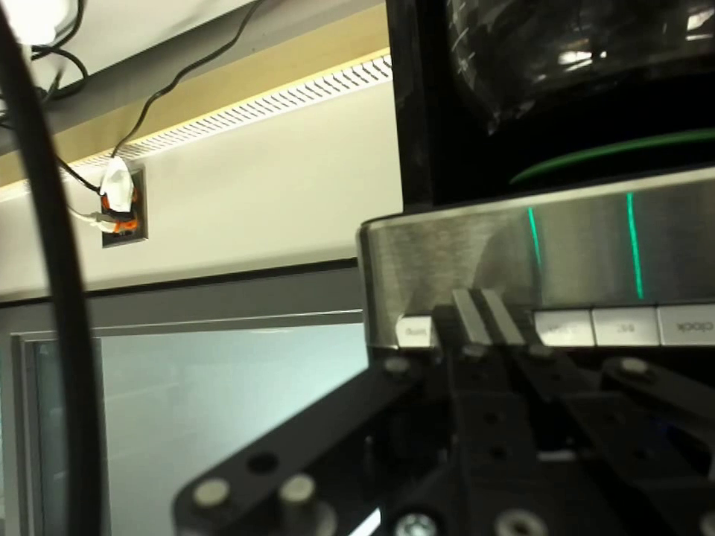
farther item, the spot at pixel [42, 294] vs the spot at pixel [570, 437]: spot at pixel [42, 294]
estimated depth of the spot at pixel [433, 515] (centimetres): 8
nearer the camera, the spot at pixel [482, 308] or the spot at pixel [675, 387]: spot at pixel [675, 387]
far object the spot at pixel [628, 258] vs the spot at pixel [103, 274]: spot at pixel [103, 274]
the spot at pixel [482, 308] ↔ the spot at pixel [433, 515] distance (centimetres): 8
